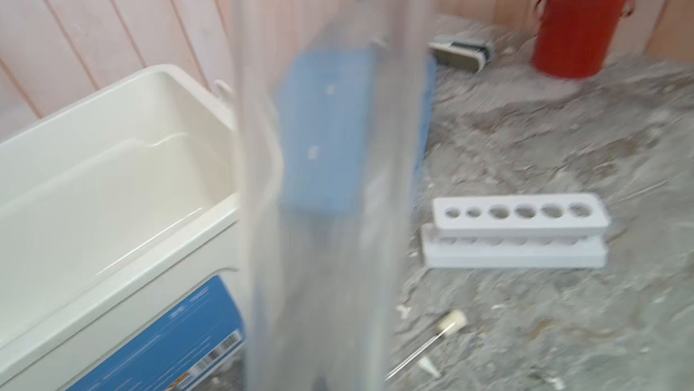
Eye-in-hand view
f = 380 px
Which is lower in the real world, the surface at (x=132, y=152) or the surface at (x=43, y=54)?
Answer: the surface at (x=132, y=152)
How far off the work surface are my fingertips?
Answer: 235 mm
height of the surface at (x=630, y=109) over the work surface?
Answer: 0 mm
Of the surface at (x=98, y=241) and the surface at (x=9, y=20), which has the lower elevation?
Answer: the surface at (x=98, y=241)
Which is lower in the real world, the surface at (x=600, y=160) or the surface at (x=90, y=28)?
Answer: the surface at (x=600, y=160)
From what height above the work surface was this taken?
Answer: 336 mm
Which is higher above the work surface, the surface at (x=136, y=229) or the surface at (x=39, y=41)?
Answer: the surface at (x=39, y=41)
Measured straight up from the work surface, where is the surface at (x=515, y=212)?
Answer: 46 mm
